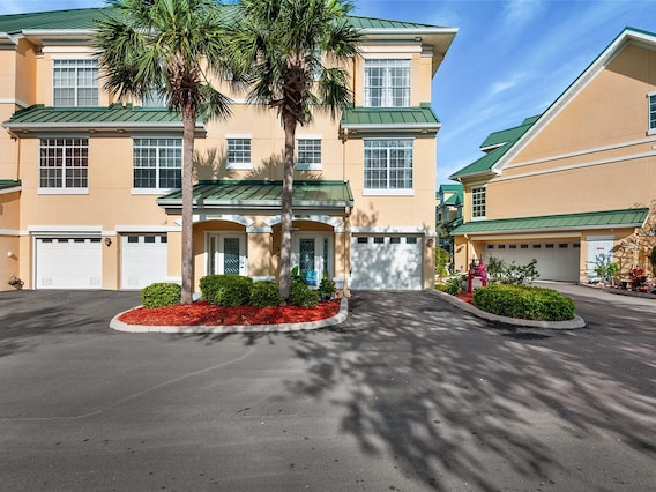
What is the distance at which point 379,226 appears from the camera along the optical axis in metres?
15.2

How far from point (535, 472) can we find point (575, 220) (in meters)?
20.6

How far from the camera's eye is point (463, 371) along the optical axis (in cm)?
568

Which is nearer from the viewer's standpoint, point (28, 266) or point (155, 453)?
point (155, 453)

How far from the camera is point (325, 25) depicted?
932 cm

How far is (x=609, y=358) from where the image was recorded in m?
6.35

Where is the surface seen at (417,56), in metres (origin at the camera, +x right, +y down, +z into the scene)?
(4.33, -9.12, 15.70)

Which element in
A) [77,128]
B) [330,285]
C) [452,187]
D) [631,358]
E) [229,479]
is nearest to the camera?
[229,479]

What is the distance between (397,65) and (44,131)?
16790 mm

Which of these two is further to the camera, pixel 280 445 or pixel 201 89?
pixel 201 89

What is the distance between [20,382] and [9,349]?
250 centimetres

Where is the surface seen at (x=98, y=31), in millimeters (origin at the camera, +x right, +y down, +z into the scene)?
(-6912, -6475, 10075)

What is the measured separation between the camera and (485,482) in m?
3.04

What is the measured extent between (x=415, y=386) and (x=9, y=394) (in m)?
6.04

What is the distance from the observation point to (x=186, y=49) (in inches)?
371

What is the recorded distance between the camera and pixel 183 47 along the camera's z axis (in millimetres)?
9521

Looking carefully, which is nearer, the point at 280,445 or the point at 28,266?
the point at 280,445

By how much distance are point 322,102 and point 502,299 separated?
8.51 metres

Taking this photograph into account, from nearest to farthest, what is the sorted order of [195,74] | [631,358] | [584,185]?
[631,358] → [195,74] → [584,185]

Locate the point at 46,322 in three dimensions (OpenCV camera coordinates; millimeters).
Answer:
(-7910, 2168, 9420)

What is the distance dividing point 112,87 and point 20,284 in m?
11.0

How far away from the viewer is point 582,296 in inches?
573

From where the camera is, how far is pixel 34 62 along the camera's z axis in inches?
651
